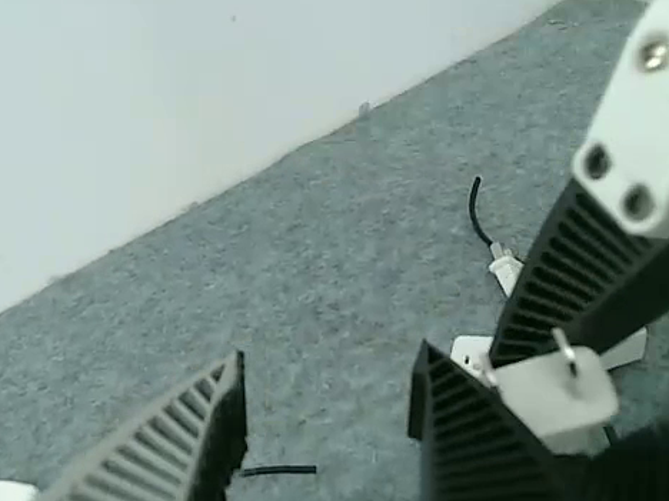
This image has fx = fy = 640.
| the spot at (426, 159) depth (from camera) | 52.8 centimetres. |
| true distance the spot at (426, 159) to the spot at (663, 160) | 43.8 centimetres. |
| range to the spot at (663, 160) | 9.5 centimetres. |
| the spot at (318, 393) → the spot at (415, 52) length | 39.5 centimetres. |
| the spot at (415, 52) depth value | 62.9 centimetres. |
| distance camera to the spot at (318, 393) | 35.4 centimetres. |
